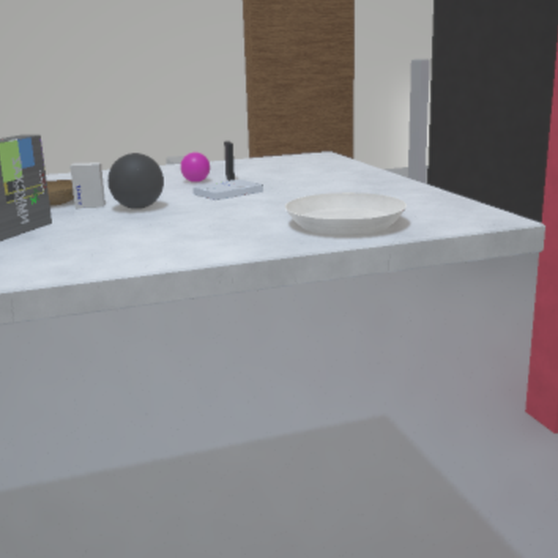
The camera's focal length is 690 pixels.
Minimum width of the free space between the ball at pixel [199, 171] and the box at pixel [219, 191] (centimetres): 5.4
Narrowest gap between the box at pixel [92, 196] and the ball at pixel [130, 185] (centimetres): 1.4
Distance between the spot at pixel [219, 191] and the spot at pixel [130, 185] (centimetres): 12.2
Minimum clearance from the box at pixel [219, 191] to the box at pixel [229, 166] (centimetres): 3.8
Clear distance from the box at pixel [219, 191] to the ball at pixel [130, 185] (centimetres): 6.0
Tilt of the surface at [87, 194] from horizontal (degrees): 90
